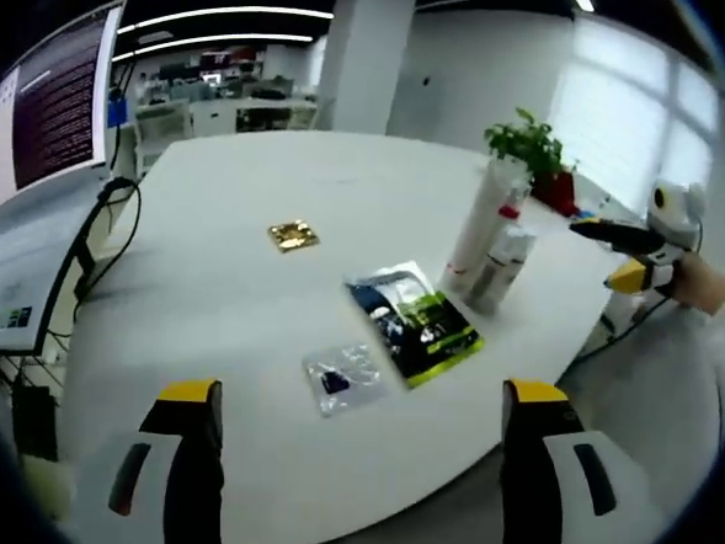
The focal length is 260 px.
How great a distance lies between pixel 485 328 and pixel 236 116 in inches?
95.38

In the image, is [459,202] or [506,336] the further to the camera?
[459,202]

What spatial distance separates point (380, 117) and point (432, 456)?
10.866ft

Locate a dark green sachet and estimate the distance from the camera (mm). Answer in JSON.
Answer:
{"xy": [414, 320], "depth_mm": 295}

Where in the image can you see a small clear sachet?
(347, 376)

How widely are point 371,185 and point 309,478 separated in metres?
0.589

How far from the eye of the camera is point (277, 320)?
0.267m

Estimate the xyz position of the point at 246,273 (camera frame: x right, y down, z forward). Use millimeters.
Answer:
(-148, 3, 311)

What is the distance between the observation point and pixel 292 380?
0.719ft

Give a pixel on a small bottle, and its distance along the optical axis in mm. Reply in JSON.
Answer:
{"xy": [505, 261], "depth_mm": 275}

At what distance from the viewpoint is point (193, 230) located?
0.357 m

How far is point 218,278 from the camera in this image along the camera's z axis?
29.5 centimetres

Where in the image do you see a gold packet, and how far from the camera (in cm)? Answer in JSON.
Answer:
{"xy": [293, 234], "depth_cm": 39.3}

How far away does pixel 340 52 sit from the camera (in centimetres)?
210.8

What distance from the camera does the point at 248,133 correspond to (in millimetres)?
897

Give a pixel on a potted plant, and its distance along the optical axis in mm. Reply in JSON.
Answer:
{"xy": [523, 144], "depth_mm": 802}

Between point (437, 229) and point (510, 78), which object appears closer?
point (437, 229)

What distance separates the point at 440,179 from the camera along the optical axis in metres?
0.771

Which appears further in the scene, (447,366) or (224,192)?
(224,192)

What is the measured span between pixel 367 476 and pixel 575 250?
32.11 inches

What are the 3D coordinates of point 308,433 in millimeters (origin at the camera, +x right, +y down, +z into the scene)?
(-45, 135, 183)

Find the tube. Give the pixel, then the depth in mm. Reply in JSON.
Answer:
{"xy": [478, 224], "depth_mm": 289}

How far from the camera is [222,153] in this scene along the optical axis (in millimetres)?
673
